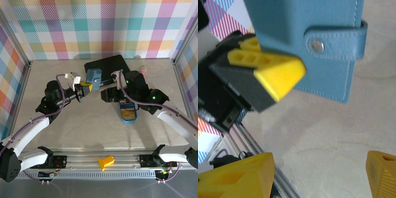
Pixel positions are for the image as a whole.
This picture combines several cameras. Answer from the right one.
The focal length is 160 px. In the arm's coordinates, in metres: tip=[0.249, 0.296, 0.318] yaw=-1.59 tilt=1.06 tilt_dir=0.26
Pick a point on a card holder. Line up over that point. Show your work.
Card holder: at (310, 45)
Going straight down, the gripper lands at: (388, 184)
Error right in the picture ≈ 0.004 m
Error up in the picture ≈ 0.076 m
Picture right, in the arm's axes = (cos(yaw), sin(yaw)) = (cos(-1.59), sin(-1.59)) = (-0.019, -1.000)
Picture up, in the arm's axes = (-sin(yaw), cos(yaw)) = (1.000, -0.019)
Move = error right × picture right + error up × picture up = 0.004 × (-0.019, -1.000) + 0.076 × (1.000, -0.019) = (0.076, -0.005) m
Goal = tip + move = (0.249, 0.296) + (0.076, -0.005) = (0.325, 0.291) m
Distance to move = √(0.076² + (-0.005)²) = 0.076 m
Lined up before the move (within 0.02 m)? 0.076 ≥ 0.02, so no
